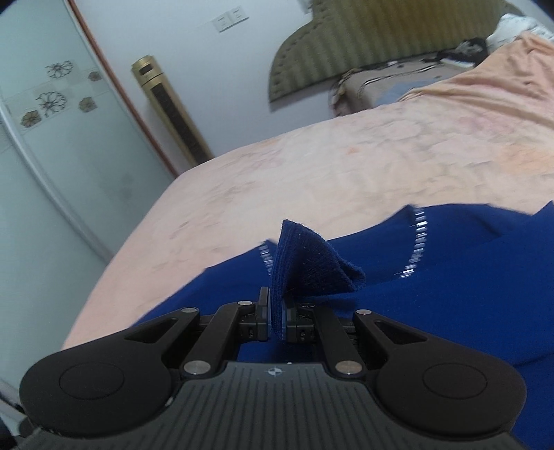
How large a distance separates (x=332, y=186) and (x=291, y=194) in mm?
70

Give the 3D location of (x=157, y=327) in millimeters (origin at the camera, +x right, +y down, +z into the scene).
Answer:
(-39, 32, 76)

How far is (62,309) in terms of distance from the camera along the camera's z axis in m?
0.66

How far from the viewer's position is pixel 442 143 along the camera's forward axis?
33.4 cm

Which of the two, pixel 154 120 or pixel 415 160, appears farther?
pixel 154 120

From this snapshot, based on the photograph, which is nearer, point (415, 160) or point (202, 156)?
point (415, 160)

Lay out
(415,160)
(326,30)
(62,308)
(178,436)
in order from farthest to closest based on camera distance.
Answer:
1. (326,30)
2. (62,308)
3. (415,160)
4. (178,436)

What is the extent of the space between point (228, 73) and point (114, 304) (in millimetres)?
1253

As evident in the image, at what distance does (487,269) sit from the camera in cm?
16.9

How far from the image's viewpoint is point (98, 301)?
0.45 meters

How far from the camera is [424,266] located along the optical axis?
211 mm

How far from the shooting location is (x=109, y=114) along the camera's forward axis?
3.584 ft

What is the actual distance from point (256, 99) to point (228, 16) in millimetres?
517

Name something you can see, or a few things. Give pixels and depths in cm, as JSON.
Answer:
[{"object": "pink bed sheet", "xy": [312, 173], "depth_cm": 43.1}]

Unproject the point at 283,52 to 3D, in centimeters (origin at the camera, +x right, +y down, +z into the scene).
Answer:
(4.5, -92.1, 108.2)

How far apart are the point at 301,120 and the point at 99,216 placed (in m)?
1.14

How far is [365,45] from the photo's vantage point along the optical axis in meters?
1.02

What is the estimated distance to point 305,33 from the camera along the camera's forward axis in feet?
3.31
